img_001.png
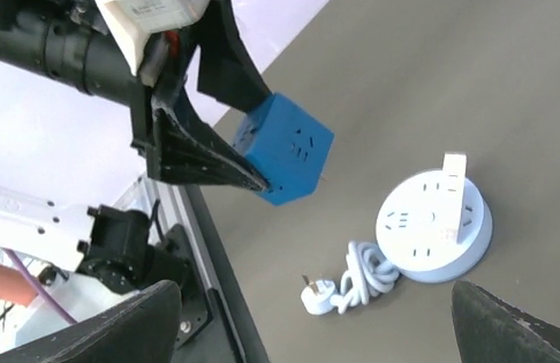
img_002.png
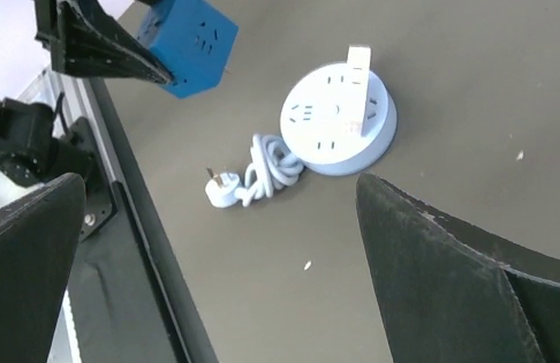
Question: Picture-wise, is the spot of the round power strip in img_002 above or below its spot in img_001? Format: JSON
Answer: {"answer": "above"}

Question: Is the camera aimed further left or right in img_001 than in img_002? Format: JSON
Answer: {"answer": "left"}

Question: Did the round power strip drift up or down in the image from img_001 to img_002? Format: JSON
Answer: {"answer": "up"}

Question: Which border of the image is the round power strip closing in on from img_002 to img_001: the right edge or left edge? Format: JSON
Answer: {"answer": "right edge"}

